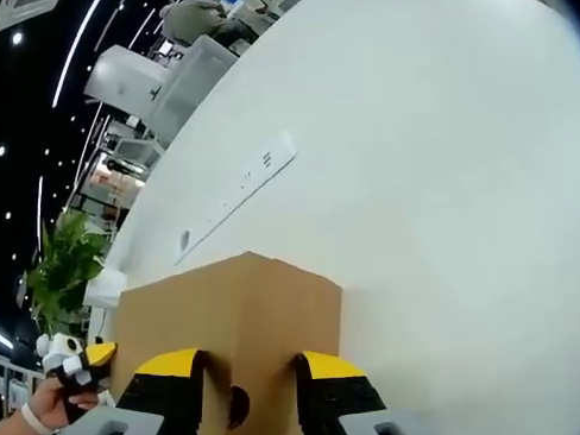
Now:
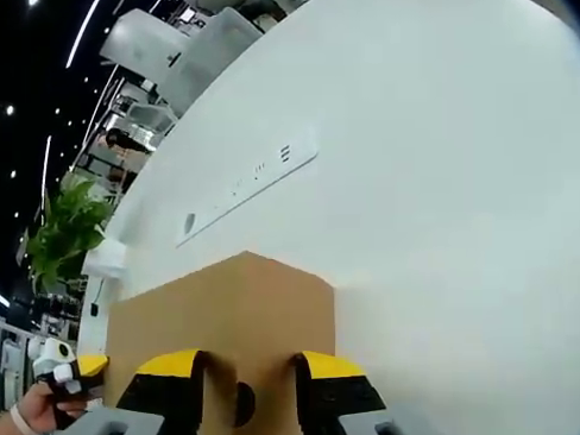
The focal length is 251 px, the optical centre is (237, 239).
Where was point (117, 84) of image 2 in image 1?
[103, 123]
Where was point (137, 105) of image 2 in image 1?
[124, 141]
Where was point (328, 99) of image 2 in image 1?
[301, 105]
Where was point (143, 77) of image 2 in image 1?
[127, 114]
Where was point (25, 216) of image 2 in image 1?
[23, 259]
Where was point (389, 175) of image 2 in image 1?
[361, 157]
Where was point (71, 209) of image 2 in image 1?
[69, 241]
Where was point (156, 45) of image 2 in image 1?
[138, 80]
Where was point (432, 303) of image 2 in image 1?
[419, 258]
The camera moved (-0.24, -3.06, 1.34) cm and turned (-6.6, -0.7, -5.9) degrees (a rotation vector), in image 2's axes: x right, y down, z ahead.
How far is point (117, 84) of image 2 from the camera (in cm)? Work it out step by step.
In image 1: (103, 123)
Lens distortion: too large to triangulate
Estimated depth ≈ 440.4 cm
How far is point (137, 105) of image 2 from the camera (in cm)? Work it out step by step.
In image 1: (124, 141)
Lens distortion: too large to triangulate
Estimated depth ≈ 203.4 cm
